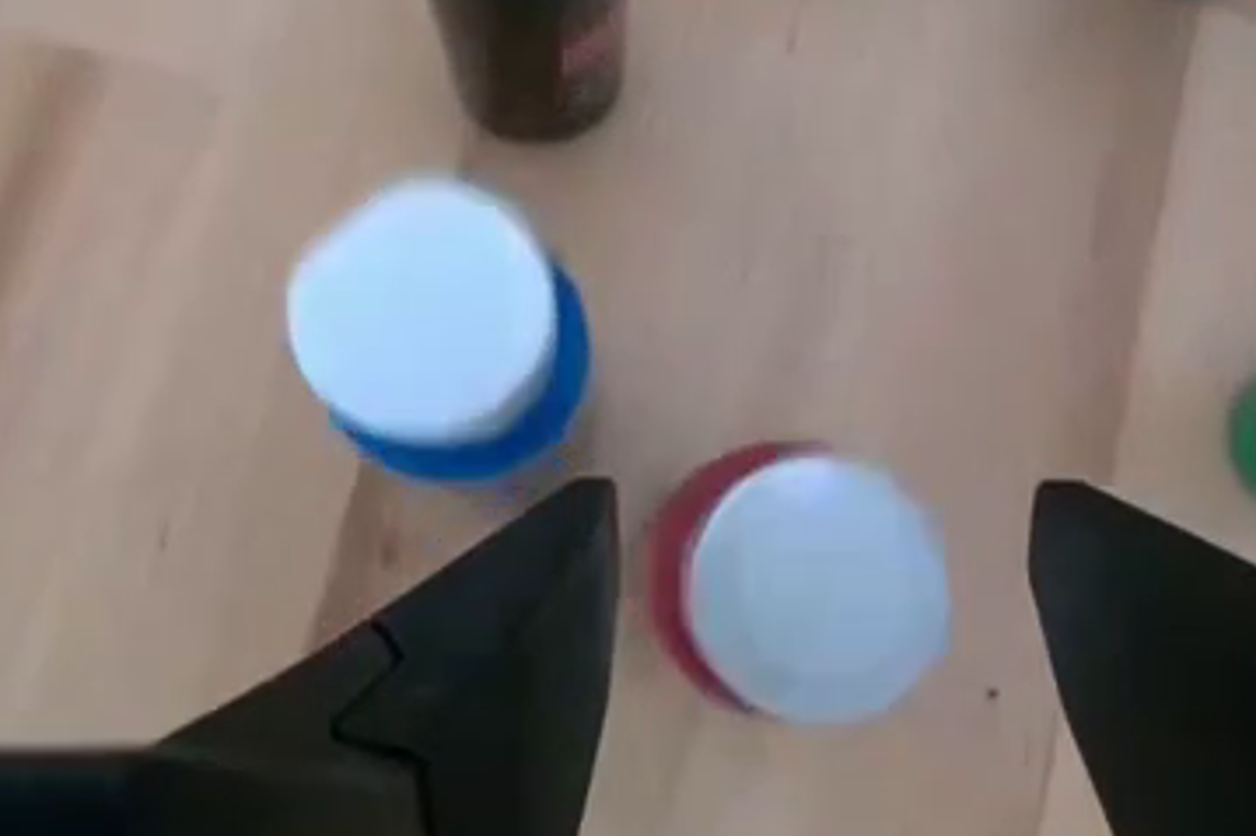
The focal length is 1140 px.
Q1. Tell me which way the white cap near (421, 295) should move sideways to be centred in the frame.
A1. right

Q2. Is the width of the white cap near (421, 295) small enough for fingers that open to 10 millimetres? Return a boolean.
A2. False

